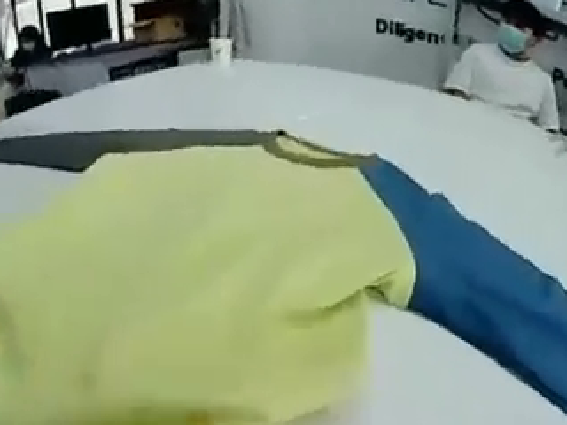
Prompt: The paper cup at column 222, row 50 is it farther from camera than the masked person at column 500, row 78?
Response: Nope

